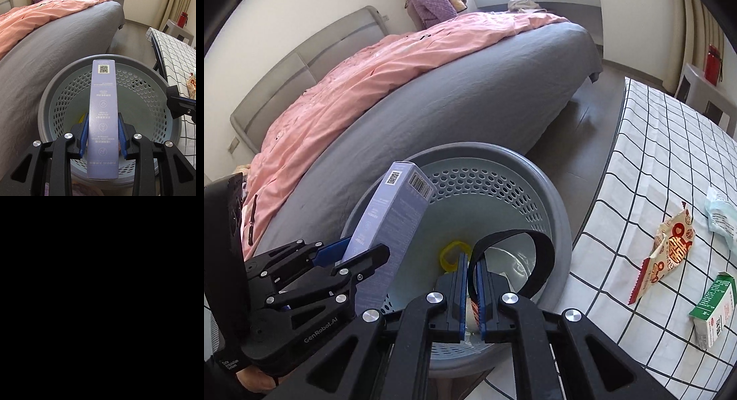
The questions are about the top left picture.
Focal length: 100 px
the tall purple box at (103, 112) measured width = 1.2 inches
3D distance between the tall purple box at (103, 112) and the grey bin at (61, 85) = 5.2 inches
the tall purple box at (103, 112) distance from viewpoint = 4.3 inches
